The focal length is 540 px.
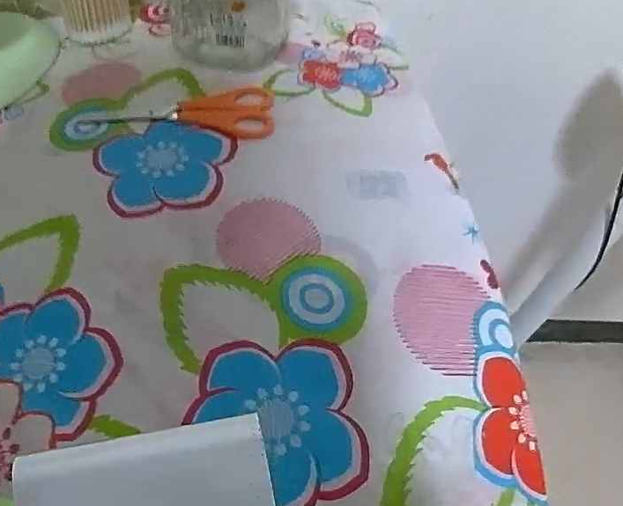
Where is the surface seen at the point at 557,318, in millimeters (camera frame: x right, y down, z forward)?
(537, 105, 1093)

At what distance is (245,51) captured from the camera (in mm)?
360

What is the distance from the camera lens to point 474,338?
0.262 meters

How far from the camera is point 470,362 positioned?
9.98 inches

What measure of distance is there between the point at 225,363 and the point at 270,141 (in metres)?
0.154

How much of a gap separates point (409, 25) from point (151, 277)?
40.9 cm

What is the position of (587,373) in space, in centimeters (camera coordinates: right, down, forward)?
(65.1, 22.7, 112.9)

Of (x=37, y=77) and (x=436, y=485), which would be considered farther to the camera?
(x=37, y=77)

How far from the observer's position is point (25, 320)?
239 millimetres

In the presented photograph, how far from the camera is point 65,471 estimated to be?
0.316 feet

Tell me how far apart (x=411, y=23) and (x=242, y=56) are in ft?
0.791

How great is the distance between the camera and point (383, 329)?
258 mm

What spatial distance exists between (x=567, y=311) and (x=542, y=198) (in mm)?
431

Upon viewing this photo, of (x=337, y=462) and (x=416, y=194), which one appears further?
(x=416, y=194)

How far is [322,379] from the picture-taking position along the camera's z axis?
23.7cm

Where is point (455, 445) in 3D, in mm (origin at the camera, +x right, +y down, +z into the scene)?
(67, 81, 226)

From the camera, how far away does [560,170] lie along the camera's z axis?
2.315ft

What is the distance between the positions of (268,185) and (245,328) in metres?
0.095

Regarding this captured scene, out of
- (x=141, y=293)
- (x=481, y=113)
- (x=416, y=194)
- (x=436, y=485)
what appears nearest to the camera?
(x=436, y=485)

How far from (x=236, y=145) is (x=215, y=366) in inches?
5.87

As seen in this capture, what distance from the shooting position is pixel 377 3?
50.1cm

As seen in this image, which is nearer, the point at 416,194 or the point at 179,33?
the point at 416,194

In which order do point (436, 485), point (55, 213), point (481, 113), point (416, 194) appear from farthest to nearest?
point (481, 113), point (416, 194), point (55, 213), point (436, 485)
